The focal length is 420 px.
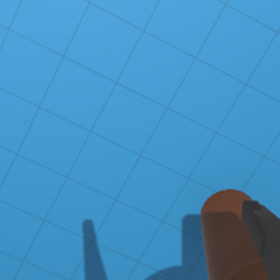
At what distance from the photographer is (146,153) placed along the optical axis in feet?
1.18

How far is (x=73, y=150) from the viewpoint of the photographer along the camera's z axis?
35.6cm

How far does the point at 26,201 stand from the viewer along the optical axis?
0.37 m

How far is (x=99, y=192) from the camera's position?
0.37 m

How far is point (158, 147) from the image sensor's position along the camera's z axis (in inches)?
14.08
